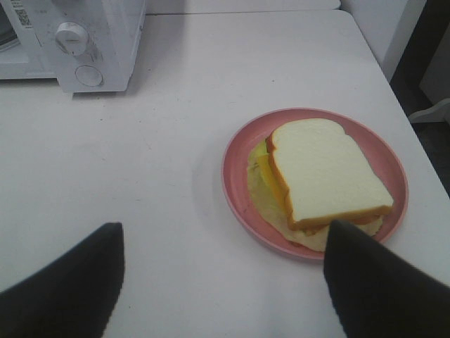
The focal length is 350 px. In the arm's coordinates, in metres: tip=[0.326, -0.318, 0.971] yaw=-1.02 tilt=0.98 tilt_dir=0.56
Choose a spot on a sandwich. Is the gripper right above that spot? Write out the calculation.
Sandwich: at (325, 172)
Where the gripper would land: below the picture
Offset right in the picture ≈ 0.109 m
Offset up in the picture ≈ 0.155 m
Picture right, in the arm's axes = (cos(yaw), sin(yaw)) = (cos(-1.02), sin(-1.02)) = (0.523, -0.852)
Picture up, in the arm's axes = (-sin(yaw), cos(yaw)) = (0.852, 0.523)
Move = offset right × picture right + offset up × picture up = 0.109 × (0.523, -0.852) + 0.155 × (0.852, 0.523) = (0.189, -0.012) m
Goal = tip + move = (0.326, -0.318) + (0.189, -0.012) = (0.515, -0.330) m
Distance to move = √(0.189² + (-0.012)²) = 0.189 m
Lined up (within 0.02 m)? 0.189 ≥ 0.02, so no
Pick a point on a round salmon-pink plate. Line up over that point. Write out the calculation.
Round salmon-pink plate: at (242, 144)
Where the gripper would land: below the picture
Offset right in the picture ≈ 0.028 m
Offset up in the picture ≈ 0.223 m
Picture right, in the arm's axes = (cos(yaw), sin(yaw)) = (cos(-1.02), sin(-1.02)) = (0.523, -0.852)
Picture up, in the arm's axes = (-sin(yaw), cos(yaw)) = (0.852, 0.523)
Move = offset right × picture right + offset up × picture up = 0.028 × (0.523, -0.852) + 0.223 × (0.852, 0.523) = (0.205, 0.093) m
Goal = tip + move = (0.326, -0.318) + (0.205, 0.093) = (0.531, -0.225) m
Distance to move = √(0.205² + 0.093²) = 0.225 m
Lined up before the move (within 0.02 m)? 0.225 ≥ 0.02, so no
